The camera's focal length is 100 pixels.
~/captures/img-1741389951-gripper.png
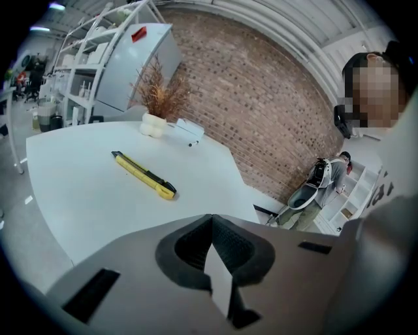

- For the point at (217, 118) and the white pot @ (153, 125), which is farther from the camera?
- The point at (217, 118) is more distant.
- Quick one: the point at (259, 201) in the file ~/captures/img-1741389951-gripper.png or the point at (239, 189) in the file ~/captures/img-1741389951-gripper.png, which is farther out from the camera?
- Probably the point at (259, 201) in the file ~/captures/img-1741389951-gripper.png.
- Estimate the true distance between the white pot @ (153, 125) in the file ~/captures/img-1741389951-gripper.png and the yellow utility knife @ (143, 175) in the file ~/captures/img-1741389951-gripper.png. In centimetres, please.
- Somewhere around 24.4 cm.
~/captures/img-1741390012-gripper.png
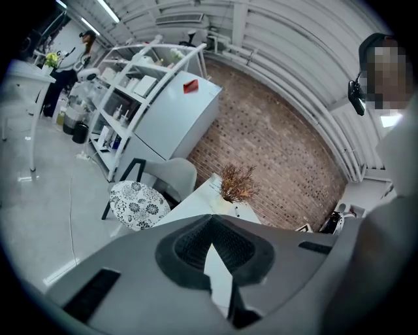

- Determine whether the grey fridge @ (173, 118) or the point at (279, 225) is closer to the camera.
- That's the grey fridge @ (173, 118).
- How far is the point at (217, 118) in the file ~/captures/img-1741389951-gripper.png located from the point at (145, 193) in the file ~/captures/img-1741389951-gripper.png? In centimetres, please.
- 126.2 cm
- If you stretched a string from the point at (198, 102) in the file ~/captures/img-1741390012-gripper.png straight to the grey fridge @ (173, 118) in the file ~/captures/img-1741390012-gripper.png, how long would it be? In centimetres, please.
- Close to 27.6 cm.
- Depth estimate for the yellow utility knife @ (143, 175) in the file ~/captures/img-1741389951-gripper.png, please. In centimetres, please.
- Roughly 16.9 cm from the viewpoint.
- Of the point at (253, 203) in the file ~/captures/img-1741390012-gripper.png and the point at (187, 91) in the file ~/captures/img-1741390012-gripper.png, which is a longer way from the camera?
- The point at (253, 203) in the file ~/captures/img-1741390012-gripper.png is the more distant one.
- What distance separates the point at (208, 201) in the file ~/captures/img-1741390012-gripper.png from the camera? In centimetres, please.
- It's 52.8 cm away.
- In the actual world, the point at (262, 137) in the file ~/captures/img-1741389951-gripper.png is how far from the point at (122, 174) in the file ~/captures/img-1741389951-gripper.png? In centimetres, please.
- approx 149.6 cm
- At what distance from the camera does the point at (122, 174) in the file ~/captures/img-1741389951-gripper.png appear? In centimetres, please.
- 15.3 cm from the camera.
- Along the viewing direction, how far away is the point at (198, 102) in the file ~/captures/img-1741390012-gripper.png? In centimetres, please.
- The point at (198, 102) in the file ~/captures/img-1741390012-gripper.png sits about 81.9 cm away.
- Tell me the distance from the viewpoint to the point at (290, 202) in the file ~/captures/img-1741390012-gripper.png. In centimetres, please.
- The point at (290, 202) in the file ~/captures/img-1741390012-gripper.png sits about 137.6 cm away.
